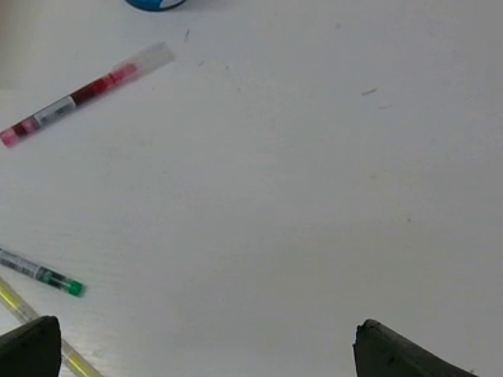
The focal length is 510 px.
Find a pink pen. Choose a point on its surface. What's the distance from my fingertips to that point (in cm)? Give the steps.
Where the fingertips would meet: at (205, 329), depth: about 14.9 cm
Pink pen: at (155, 56), depth: about 39.1 cm
Ahead = object depth - fingertip depth = 39.1 - 14.9 = 24.2 cm
Right of the fingertips: about -4.8 cm
Down from the fingertips: about -17.9 cm
Total distance = sqrt(ahead^2 + right^2 + down^2) = sqrt(24.2^2 + (-4.8)^2 + (-17.9)^2) = 30.5 cm
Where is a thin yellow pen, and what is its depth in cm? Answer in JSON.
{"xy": [77, 364], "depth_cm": 32.2}
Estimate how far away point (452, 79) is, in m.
0.40
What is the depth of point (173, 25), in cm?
40.0
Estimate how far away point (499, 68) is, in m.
0.40
